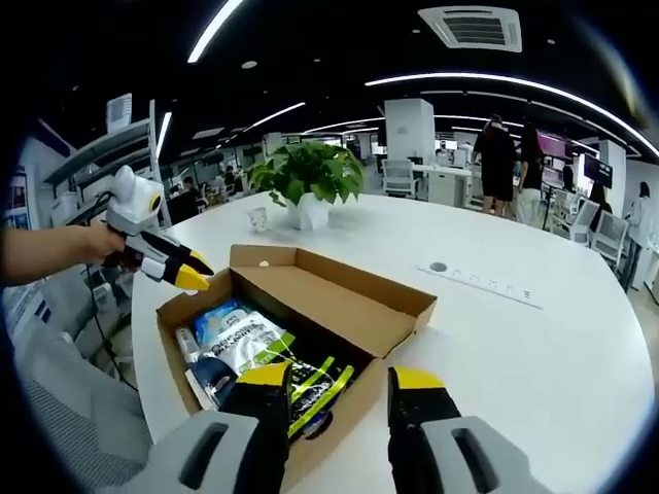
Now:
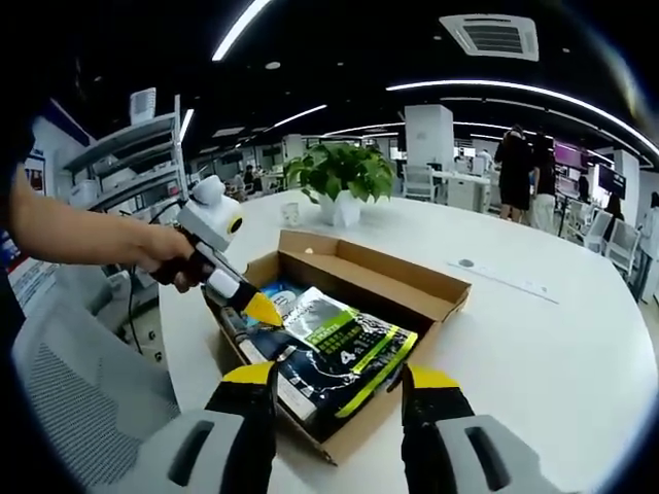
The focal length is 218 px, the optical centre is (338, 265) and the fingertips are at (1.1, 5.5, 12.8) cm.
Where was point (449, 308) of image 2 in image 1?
[411, 325]
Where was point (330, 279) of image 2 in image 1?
[273, 301]
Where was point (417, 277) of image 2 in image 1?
[380, 289]
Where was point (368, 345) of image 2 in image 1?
[299, 378]
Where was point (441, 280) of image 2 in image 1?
[405, 293]
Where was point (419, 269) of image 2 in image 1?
[381, 280]
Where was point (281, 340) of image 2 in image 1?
[218, 368]
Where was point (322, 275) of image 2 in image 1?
[266, 296]
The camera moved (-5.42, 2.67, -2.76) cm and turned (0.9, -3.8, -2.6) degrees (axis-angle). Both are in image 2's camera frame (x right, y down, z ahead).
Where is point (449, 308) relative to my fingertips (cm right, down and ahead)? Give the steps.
Match in image 1: (411, 325)
Lens distortion: large, but it mostly cancels out here
With the camera's turn undone = (411, 325) rotated by (-0.9, 3.8, 2.6) degrees = (425, 334)
Disparity in y = 334 - 308 = 26 px
Pixels from centre = 334 - 265 = 69 px
Depth = (focal length * move down - pixels from centre * move ahead) / disparity = (218 * 2.67 - 69 * (-2.76)) / 26 = (582.06 - (-190.44)) / 26 = 772.5 / 26 = 29.7 cm
Right of the camera ~ 16.8 cm
Down from the camera ~ 6.6 cm
Offset = (right, down, depth) - fingertips = (16.8, 6.6, 29.7) - (1.1, 5.5, 12.8) = (15.7, 1.1, 16.9) cm
Between the fingers? no
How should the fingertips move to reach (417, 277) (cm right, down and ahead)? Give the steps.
Match in image 1: (380, 289)
Lens distortion: too large to triangulate
Estimated depth ~ 36.0 cm
Right of the camera ~ 13.6 cm
Down from the camera ~ 2.1 cm
Offset = (right, down, depth) - fingertips = (13.6, 2.1, 36.0) - (1.1, 5.5, 12.8) = (12.5, -3.4, 23.2) cm
Between the fingers? no
